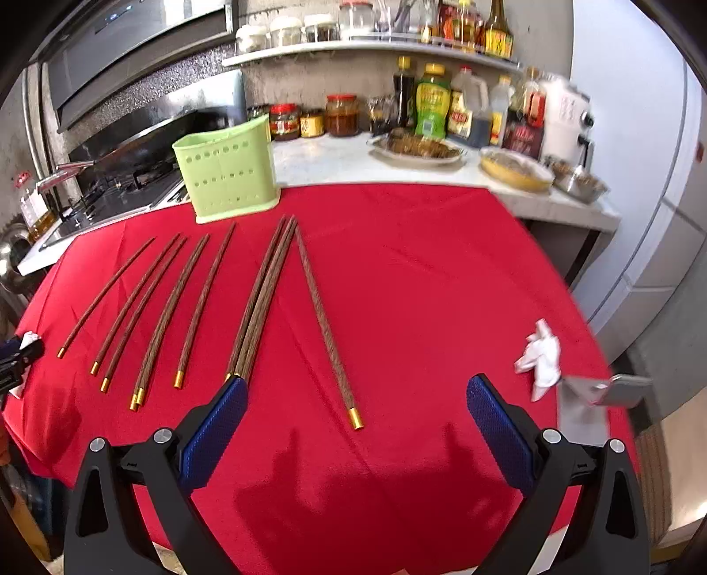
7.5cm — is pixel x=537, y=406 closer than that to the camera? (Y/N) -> N
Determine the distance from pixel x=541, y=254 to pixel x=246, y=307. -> 37.3cm
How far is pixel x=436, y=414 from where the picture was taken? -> 18.6cm
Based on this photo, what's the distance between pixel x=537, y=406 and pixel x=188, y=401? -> 29.4cm
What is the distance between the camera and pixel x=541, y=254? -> 31.0cm
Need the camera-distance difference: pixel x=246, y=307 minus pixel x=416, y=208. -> -12.6cm
